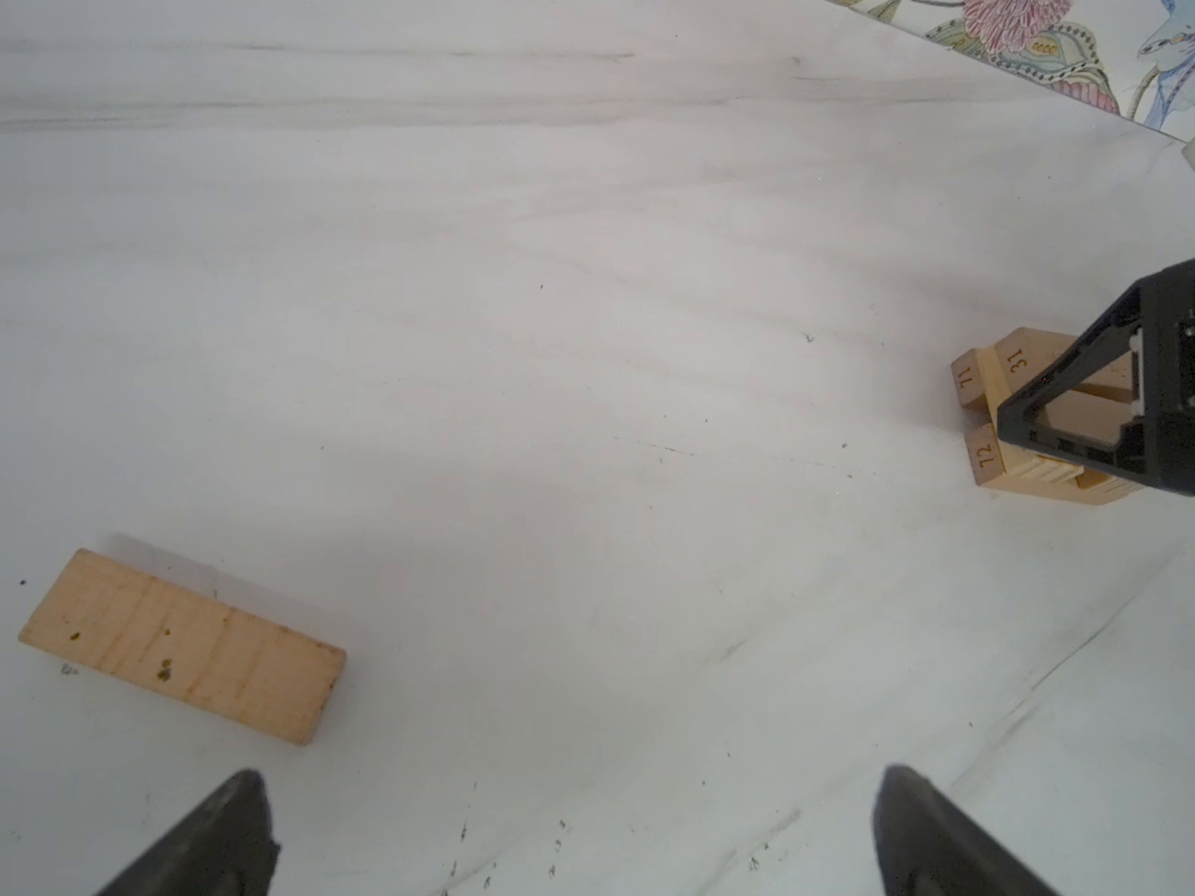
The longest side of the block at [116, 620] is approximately 8 centimeters.
